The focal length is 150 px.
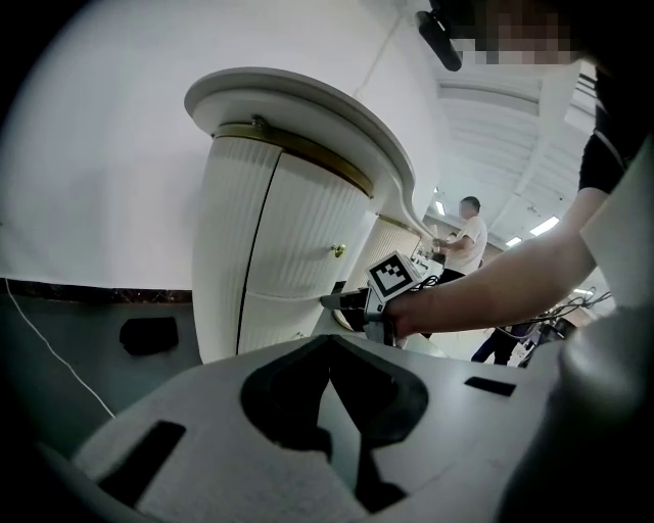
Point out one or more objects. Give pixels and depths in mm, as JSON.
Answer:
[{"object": "dressing table", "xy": [230, 235], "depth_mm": 216}]

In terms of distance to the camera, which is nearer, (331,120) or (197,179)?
(331,120)

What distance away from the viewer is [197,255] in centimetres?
25.6

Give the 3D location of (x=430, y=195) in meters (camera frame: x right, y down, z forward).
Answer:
(1.607, -1.024, 2.043)

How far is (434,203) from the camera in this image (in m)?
4.605

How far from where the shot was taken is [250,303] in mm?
257

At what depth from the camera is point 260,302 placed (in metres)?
0.260

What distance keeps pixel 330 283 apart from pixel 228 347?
0.290m

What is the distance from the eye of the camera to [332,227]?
0.823ft

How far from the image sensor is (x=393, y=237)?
2.586ft

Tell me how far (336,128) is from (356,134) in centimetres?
2.2

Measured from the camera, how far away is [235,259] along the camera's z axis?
0.748 feet

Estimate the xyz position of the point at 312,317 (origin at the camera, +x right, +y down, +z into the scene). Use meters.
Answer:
(-0.037, 0.133, 0.351)

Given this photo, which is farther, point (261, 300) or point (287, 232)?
point (261, 300)

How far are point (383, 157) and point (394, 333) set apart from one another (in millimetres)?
267

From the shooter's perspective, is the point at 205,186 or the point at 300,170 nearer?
the point at 300,170

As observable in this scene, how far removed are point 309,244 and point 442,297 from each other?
226 millimetres

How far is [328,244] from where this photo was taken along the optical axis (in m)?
0.265
